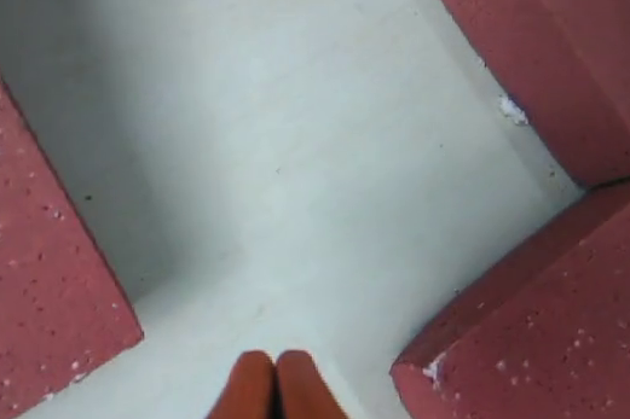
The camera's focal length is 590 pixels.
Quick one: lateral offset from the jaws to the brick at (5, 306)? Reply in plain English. Around 0.076 m left.
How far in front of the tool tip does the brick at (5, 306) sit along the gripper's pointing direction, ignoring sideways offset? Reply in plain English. 0.052 m or so.
